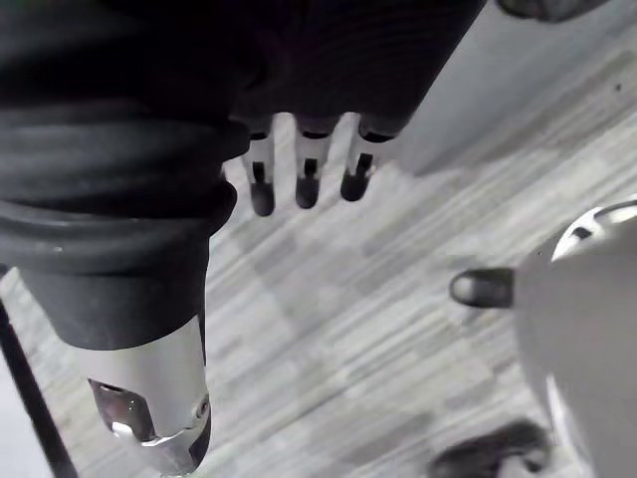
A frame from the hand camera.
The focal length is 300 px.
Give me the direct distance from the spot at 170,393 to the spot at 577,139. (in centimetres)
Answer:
67.4
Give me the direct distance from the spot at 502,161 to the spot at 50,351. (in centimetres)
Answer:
123.2
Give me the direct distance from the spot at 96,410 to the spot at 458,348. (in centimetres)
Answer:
94.2
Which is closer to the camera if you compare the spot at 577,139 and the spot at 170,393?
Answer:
spot at 170,393
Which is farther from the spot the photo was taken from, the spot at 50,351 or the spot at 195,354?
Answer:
spot at 50,351
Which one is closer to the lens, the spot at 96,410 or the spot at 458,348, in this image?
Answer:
spot at 458,348
